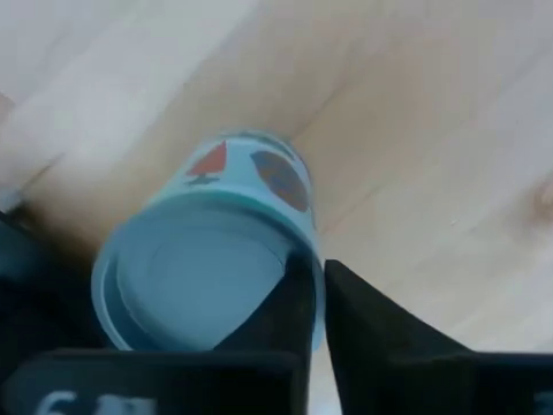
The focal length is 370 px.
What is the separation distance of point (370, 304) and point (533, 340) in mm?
185

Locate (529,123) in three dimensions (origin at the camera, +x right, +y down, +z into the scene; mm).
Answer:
(103, -34, 151)

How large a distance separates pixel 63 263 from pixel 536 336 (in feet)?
0.81

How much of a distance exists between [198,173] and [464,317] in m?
0.17

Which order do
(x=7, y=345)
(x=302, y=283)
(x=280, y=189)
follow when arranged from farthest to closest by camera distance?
(x=7, y=345)
(x=280, y=189)
(x=302, y=283)

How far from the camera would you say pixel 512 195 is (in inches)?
6.49

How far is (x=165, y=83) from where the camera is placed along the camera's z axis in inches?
6.04

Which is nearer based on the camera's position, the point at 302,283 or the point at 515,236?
the point at 302,283

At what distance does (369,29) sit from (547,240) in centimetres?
12.9

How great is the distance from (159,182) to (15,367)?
92 millimetres

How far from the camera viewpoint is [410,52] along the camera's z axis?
0.14 metres

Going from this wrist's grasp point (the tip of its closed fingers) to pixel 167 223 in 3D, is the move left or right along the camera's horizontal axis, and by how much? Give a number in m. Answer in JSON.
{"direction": "left", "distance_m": 0.041}

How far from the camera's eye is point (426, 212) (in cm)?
17.2

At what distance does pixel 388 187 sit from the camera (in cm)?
16.7

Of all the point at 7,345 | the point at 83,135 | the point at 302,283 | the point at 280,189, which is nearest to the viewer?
the point at 302,283

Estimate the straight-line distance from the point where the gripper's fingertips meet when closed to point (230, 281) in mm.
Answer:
25

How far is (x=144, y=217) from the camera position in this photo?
0.335ft

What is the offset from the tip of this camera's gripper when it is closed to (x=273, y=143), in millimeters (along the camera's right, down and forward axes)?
(-12, -46, 42)

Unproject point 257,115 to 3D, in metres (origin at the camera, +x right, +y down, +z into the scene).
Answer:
(-0.008, -0.038, 0.157)

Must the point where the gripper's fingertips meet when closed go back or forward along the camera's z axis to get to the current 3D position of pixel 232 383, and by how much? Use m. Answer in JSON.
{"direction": "back", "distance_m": 0.074}

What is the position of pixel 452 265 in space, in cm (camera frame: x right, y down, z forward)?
(8.7, 2.9, 18.4)

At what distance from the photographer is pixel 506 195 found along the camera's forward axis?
0.17 metres

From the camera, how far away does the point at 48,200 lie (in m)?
0.18

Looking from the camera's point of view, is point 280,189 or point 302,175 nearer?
point 280,189

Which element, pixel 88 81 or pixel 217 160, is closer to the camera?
pixel 217 160

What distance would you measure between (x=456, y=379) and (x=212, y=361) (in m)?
0.03

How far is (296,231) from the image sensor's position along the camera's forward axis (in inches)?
3.85
